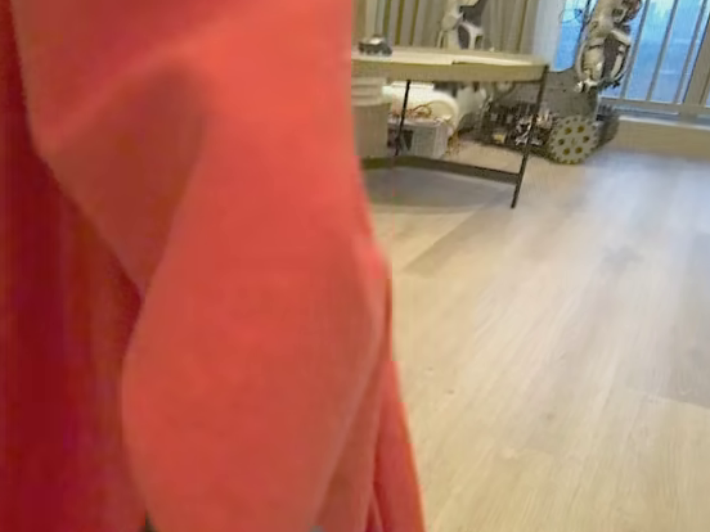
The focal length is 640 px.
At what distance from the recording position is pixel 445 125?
303.9 centimetres

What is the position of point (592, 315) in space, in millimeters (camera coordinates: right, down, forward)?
(526, 121, 1591)

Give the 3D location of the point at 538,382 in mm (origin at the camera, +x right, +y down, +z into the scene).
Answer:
(335, 223, 1278)

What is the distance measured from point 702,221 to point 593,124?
96.3cm

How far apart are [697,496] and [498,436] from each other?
27.8cm

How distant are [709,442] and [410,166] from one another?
161.2 cm

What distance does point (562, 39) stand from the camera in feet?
11.721

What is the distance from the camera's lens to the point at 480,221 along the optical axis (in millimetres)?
2204

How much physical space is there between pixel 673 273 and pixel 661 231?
0.387 meters

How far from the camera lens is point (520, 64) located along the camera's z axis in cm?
216.8

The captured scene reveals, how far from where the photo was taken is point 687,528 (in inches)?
37.07

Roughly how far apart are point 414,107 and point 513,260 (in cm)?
127.2

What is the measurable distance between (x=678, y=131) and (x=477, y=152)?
978mm

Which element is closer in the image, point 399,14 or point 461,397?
point 461,397

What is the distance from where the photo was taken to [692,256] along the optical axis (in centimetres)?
205.2

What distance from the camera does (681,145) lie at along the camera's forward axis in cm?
347.8

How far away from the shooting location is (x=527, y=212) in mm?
2361

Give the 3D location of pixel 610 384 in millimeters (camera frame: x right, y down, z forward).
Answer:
(466, 229, 1299)

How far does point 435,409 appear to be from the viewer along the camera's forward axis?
1146 mm
